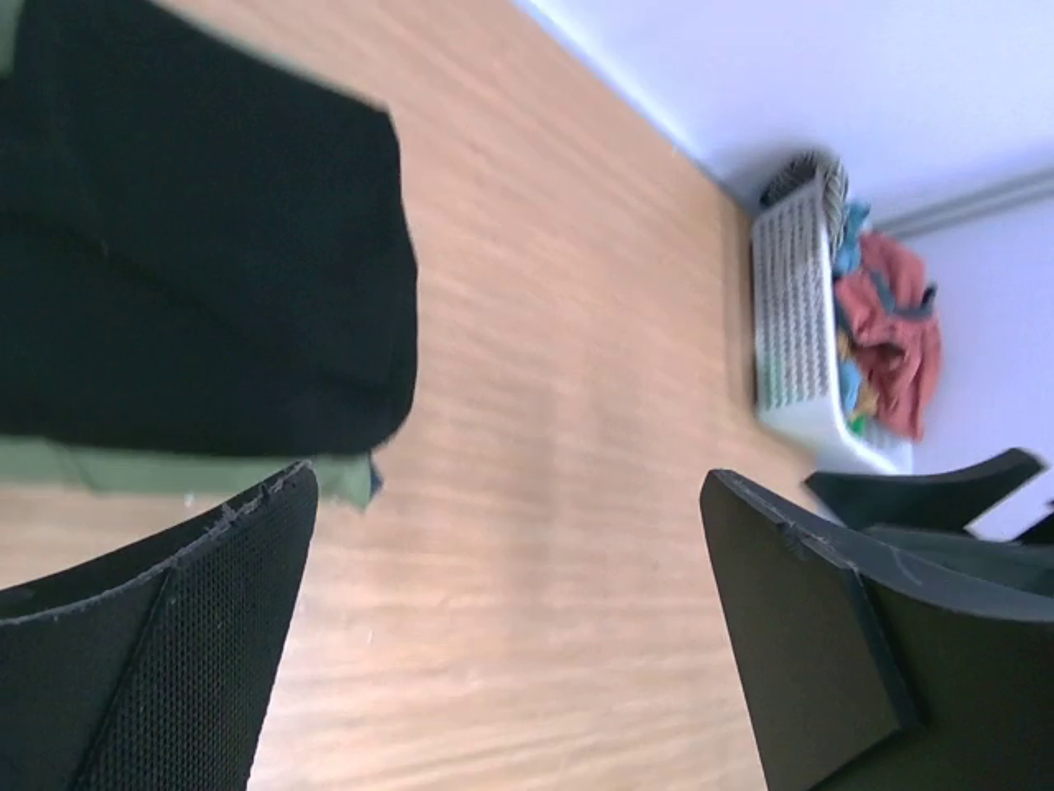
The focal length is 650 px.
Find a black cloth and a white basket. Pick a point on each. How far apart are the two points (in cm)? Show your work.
Black cloth: at (209, 267), depth ≈ 26.1 cm
White basket: at (796, 350), depth ≈ 71.0 cm
Offset in the image plane ≈ 42.4 cm
Depth offset = 71.0 - 26.1 = 44.9 cm
Total distance = √(offset in the image plane² + depth offset²) = √(42.4² + 44.9²) = 61.8 cm
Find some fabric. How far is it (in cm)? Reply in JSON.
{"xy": [30, 460], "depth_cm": 24.3}
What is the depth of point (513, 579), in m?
0.435
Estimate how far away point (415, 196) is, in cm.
42.8
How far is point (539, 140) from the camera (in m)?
0.538
